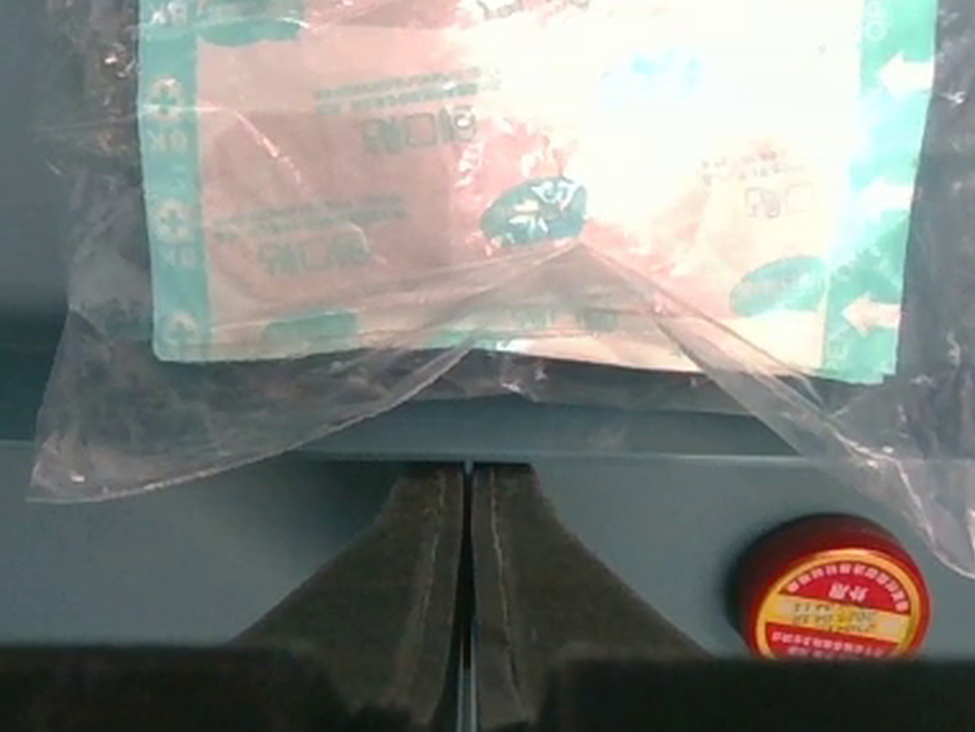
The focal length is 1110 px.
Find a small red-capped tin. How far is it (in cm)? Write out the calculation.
Position in the image: (830, 595)
Edges: (735, 587), (925, 587)
Span in pixels = 925 - 735 = 190 px
Actual span ≈ 2.6 cm
Depth = focal length × actual span / span in pixels = 1110 × 2.6 / 190 = 15.2 cm
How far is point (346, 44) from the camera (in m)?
0.12
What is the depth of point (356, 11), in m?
0.12
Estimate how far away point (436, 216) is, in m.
0.12
